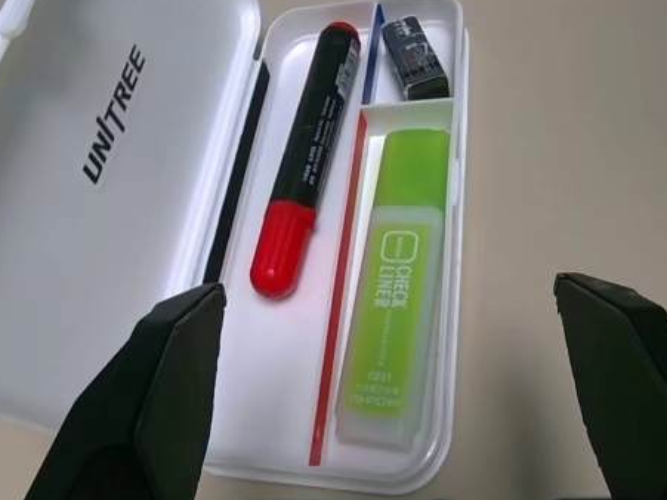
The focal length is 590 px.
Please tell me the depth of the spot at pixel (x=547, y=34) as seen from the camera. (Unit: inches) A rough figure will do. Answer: 9 in.
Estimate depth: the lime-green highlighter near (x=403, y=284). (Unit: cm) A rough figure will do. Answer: 18 cm.
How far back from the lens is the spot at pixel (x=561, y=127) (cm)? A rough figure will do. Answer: 21 cm.
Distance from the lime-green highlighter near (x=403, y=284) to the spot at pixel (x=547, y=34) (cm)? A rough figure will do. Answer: 13 cm.
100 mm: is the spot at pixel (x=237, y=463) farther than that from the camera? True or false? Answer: True.
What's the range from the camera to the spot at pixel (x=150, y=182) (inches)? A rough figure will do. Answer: 8 in.
